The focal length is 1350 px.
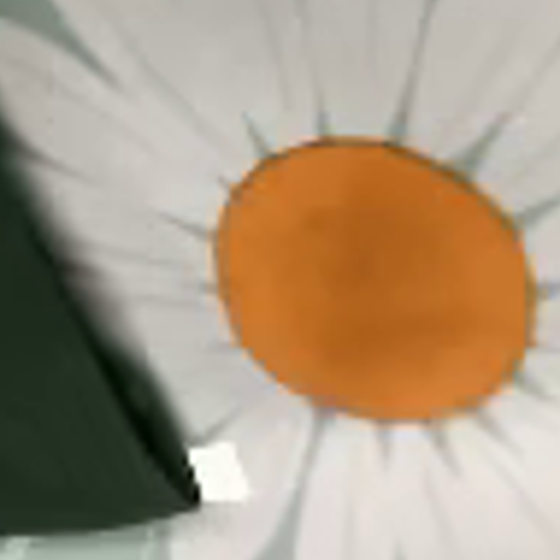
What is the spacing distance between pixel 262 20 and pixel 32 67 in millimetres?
32

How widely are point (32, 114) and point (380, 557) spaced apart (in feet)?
0.281

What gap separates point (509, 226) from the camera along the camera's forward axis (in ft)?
0.552

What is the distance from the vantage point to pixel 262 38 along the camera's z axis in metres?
0.161

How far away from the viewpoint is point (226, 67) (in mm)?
165

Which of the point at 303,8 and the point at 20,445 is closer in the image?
the point at 303,8

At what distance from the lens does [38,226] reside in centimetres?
19.0

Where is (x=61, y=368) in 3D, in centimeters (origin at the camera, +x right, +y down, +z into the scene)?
(-3.3, 1.3, 20.1)

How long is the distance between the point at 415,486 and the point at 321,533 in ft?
0.065

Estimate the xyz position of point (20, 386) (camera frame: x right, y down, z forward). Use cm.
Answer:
(-4.0, 1.6, 20.6)

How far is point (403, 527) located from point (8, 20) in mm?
93

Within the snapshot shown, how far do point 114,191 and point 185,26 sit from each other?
1.09 inches

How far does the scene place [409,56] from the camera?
15.8 cm

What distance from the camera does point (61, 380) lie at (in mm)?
203

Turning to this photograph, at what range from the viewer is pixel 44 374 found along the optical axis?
0.668 feet

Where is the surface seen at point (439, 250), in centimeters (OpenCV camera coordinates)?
(1.9, -0.4, 17.3)

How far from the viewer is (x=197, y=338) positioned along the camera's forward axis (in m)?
0.193

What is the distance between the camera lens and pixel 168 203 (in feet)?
0.591
